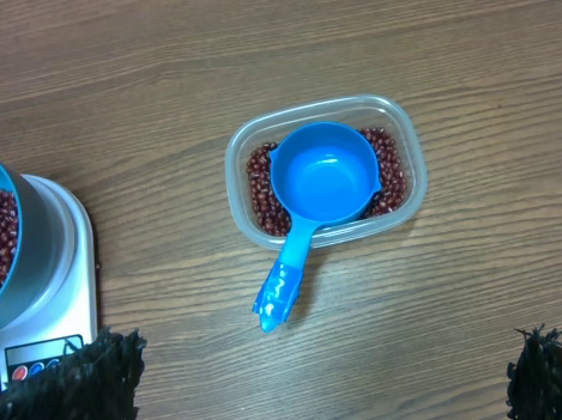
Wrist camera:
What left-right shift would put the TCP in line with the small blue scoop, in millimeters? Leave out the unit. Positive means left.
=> 7
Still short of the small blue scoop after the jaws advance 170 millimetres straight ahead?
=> yes
